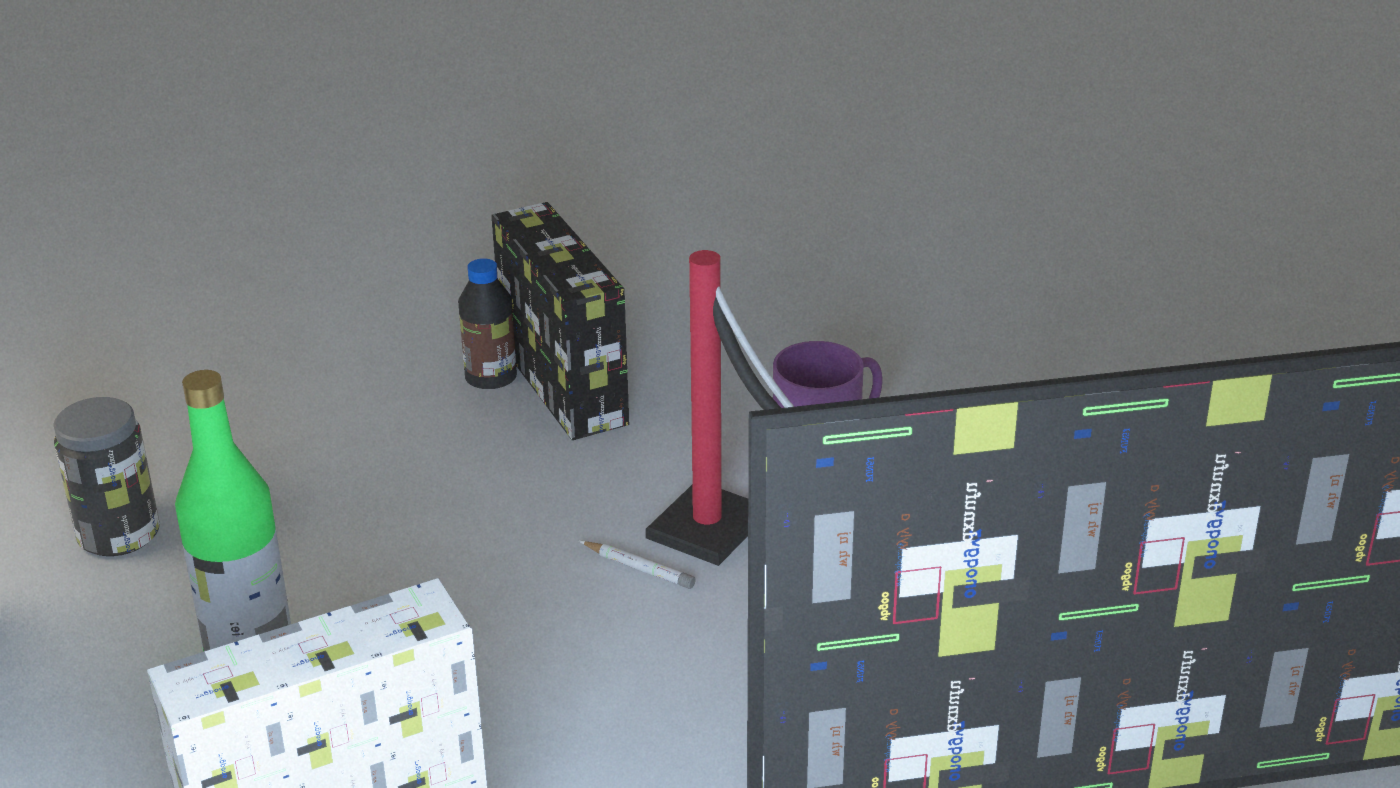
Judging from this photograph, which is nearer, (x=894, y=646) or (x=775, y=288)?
(x=894, y=646)

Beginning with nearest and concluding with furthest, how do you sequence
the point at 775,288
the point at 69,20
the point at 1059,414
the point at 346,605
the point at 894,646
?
the point at 1059,414 < the point at 894,646 < the point at 346,605 < the point at 775,288 < the point at 69,20

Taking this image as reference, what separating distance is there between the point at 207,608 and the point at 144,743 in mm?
125

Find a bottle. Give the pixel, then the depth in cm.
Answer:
(227, 527), 158.8 cm

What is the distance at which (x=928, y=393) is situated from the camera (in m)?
1.17

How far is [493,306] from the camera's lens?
2036 mm

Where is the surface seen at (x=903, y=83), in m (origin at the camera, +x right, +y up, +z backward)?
(0.278, 0.424, -2.708)

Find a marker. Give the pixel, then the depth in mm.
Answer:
(642, 564), 1821 mm

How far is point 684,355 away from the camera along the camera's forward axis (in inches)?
84.15

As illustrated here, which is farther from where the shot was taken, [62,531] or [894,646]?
[62,531]

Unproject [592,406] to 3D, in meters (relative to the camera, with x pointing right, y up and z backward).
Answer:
(-0.108, -0.013, -1.994)

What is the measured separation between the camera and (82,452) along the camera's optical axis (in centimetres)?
178.8

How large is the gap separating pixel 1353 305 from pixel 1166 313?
211mm

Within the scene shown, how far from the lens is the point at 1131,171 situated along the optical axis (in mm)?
2485

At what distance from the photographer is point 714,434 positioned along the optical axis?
1.81 m

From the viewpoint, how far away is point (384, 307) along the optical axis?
2227 mm

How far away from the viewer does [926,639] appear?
1.27 m

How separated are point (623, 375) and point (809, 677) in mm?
765

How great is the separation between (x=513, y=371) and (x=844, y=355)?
36.7 centimetres
